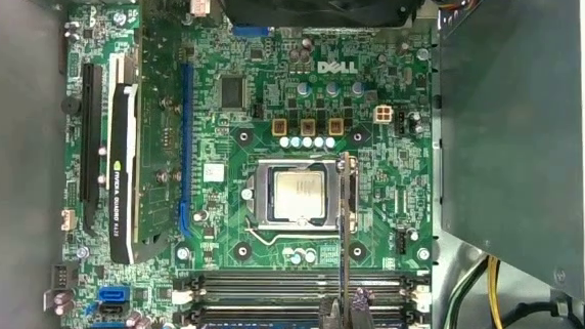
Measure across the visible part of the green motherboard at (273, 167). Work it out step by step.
Actual size ≈ 24.2 cm
Endpoints: (65, 161), (430, 173)
Size in pixels = √((430 - 65)² + (173 - 161)²) = 365 px
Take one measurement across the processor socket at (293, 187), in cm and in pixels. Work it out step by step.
Actual size ≈ 4.6 cm
Endpoints: (293, 159), (293, 231)
Size in pixels = 231 - 159 = 72 px
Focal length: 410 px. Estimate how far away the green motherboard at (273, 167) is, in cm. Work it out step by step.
Distance from the camera = focal length · actual size / size in pixels = 410 · 24.2 / 365 = 27.2 cm
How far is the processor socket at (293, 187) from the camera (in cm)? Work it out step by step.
Distance from the camera = focal length · actual size / size in pixels = 410 · 4.6 / 72 = 26.2 cm
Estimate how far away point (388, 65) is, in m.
0.27
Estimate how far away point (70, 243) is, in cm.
26.4
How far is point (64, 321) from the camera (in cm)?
25.9
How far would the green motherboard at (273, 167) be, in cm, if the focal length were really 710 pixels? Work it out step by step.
Distance from the camera = focal length · actual size / size in pixels = 710 · 24.2 / 365 = 47.1 cm
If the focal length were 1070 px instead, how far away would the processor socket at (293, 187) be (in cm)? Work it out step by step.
Distance from the camera = focal length · actual size / size in pixels = 1070 · 4.6 / 72 = 68.4 cm
